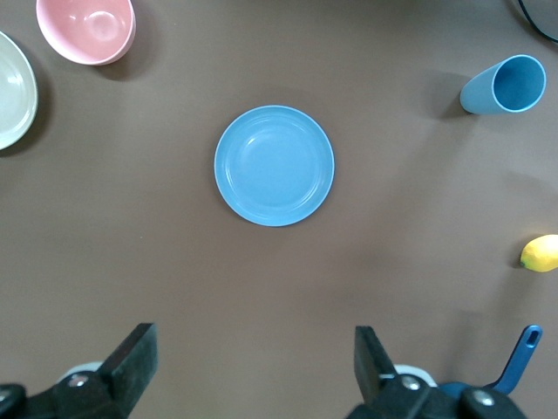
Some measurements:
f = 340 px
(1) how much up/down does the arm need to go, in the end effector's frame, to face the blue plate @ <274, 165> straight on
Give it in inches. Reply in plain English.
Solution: Jog 3.5in up.
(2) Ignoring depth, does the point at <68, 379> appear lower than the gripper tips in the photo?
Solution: Yes.
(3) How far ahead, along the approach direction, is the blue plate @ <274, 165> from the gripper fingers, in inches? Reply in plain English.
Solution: Close to 16.8in.
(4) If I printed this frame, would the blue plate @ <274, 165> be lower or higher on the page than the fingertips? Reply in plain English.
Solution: The blue plate @ <274, 165> is higher in the frame.
